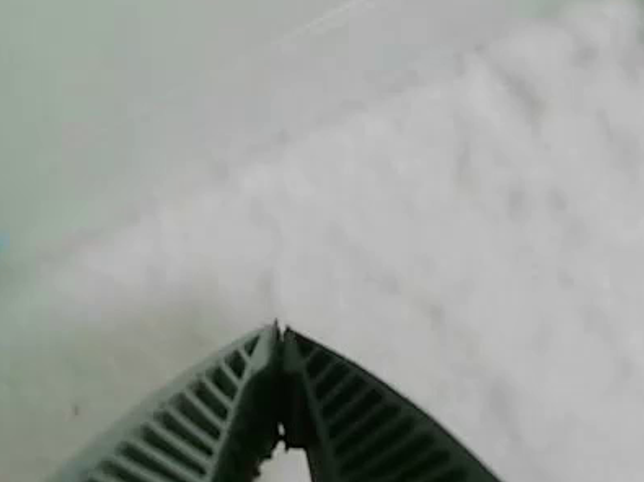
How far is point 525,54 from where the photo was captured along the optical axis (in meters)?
0.225

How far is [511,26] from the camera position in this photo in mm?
228

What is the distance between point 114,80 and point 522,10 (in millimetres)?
133

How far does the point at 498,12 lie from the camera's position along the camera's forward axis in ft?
0.754

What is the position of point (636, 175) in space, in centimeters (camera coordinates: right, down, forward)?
(9.1, -1.9, 21.2)

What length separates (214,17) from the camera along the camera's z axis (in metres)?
0.240

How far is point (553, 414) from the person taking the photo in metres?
0.199

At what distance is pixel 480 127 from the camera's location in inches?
8.69

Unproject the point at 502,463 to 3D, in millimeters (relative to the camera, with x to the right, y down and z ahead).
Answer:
(48, 58, 197)

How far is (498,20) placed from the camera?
0.229m

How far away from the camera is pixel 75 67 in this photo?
0.241 metres

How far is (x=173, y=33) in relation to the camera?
24.0cm

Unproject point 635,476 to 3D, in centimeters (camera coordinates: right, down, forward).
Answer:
(8.0, 6.0, 19.3)
